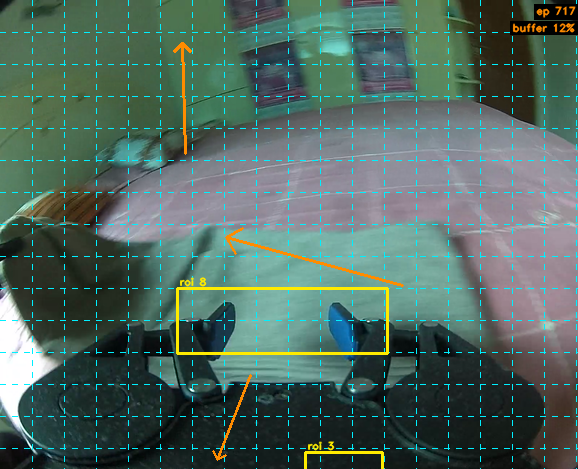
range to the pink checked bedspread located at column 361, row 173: 49.1 centimeters
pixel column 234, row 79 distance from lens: 167.0 centimeters
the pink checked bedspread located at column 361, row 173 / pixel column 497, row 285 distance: 34.2 centimeters
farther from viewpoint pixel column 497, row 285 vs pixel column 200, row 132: Pixel column 200, row 132
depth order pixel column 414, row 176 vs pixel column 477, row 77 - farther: Pixel column 477, row 77
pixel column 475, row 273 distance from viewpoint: 22.9 centimeters
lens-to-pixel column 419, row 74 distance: 140.8 centimeters
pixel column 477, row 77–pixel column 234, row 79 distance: 207.1 centimeters
